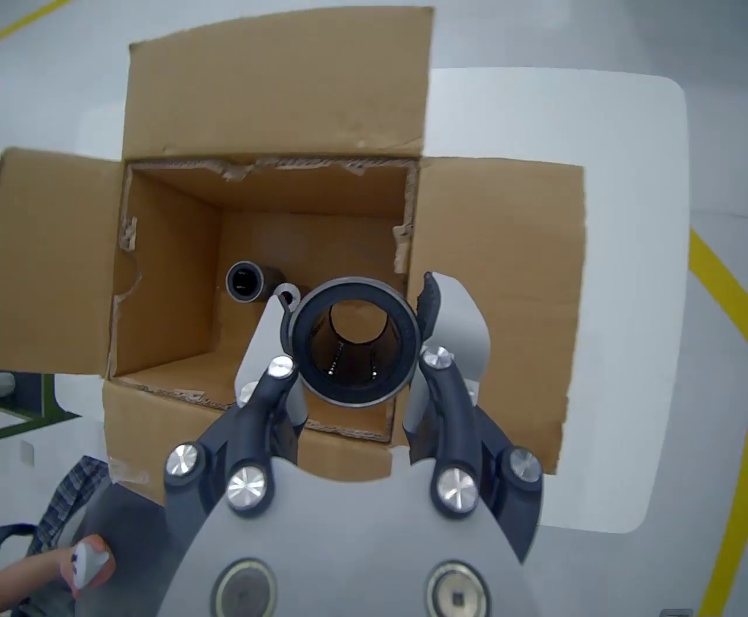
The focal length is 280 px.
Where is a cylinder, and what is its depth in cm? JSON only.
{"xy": [250, 281], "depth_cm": 36.4}
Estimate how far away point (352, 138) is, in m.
0.222
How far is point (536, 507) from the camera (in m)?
0.063
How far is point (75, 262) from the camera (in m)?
0.265
